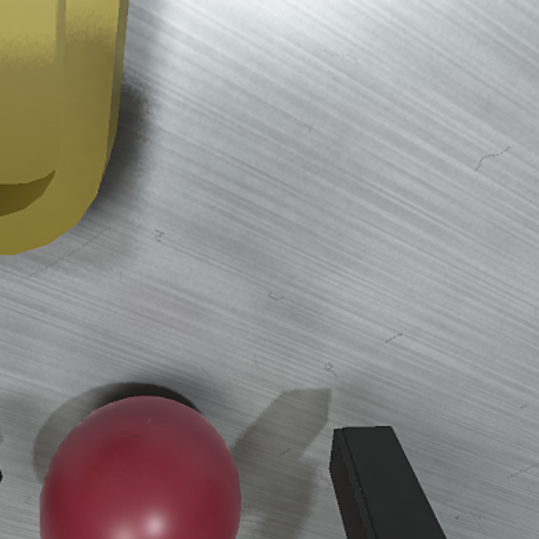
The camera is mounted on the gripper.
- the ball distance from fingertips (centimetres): 1.5
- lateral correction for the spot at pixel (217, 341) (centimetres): right 1.1
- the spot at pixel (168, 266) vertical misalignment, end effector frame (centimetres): up 3.1
